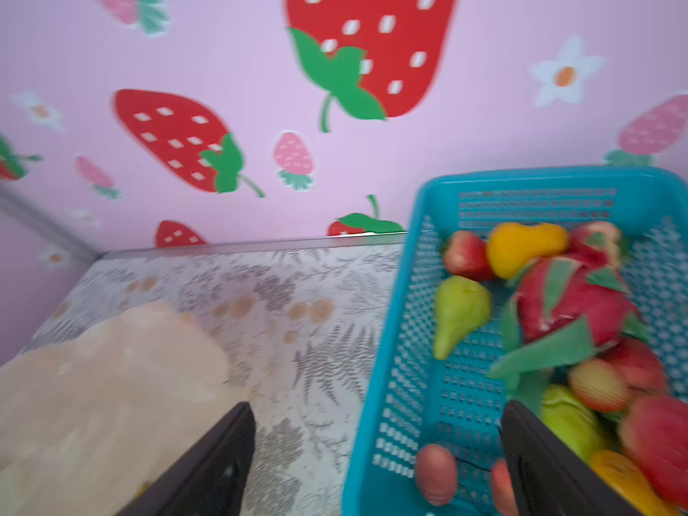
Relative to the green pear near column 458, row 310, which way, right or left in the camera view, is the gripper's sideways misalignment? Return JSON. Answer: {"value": "left"}
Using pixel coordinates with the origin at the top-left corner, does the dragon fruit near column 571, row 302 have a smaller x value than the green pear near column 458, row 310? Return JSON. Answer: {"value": "no"}
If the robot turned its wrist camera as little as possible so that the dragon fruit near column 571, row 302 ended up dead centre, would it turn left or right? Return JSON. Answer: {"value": "right"}
